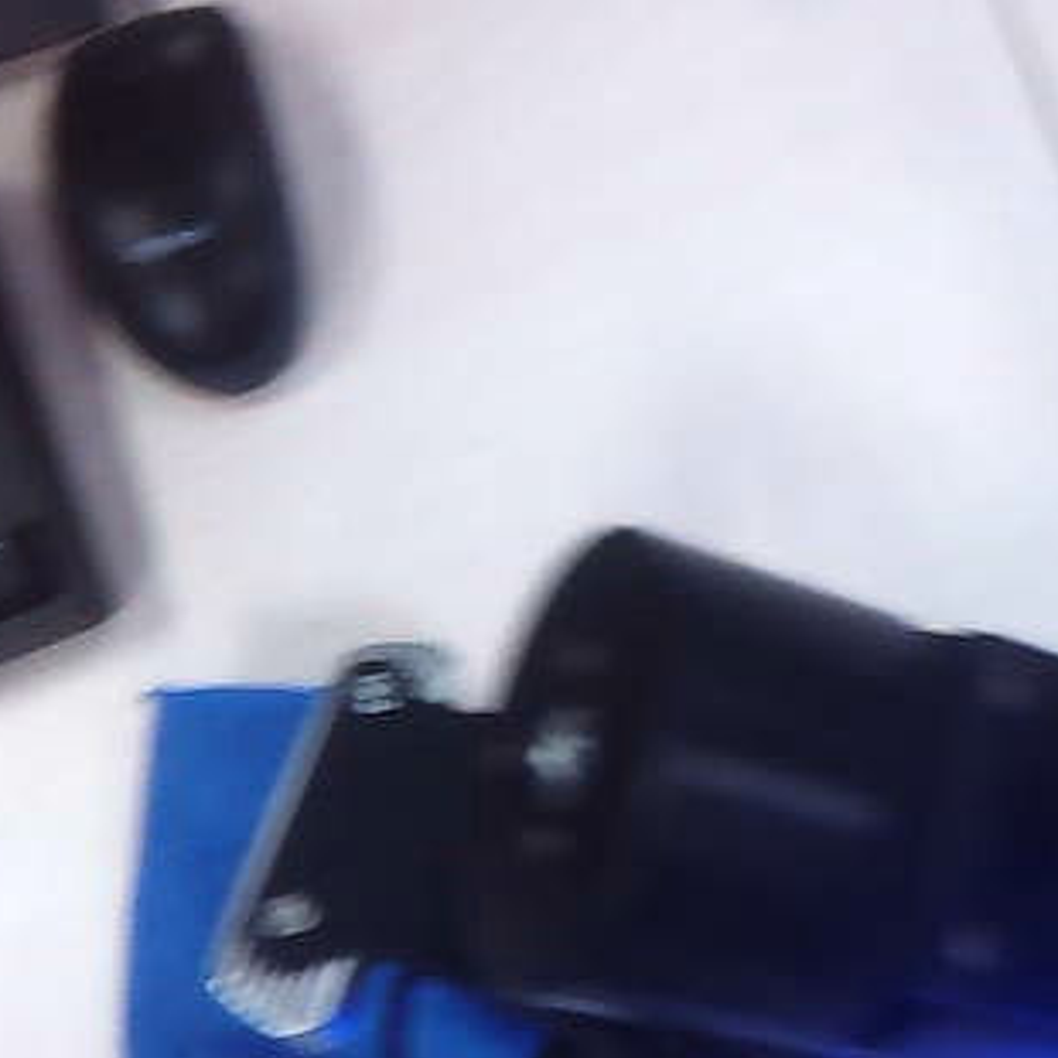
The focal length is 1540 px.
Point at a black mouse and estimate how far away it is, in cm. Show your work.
Pixel: (175, 209)
Edge pixels: (127, 25), (218, 389)
Apparent span = sqrt((218 - 127)^2 + (389 - 25)^2) = 375 px
Actual span: about 10.2 cm
Depth = focal length * actual span / apparent span = 1540 * 10.2 / 375 = 41.9 cm
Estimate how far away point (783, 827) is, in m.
0.17
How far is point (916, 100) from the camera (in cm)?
41.8
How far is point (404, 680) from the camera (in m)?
0.29
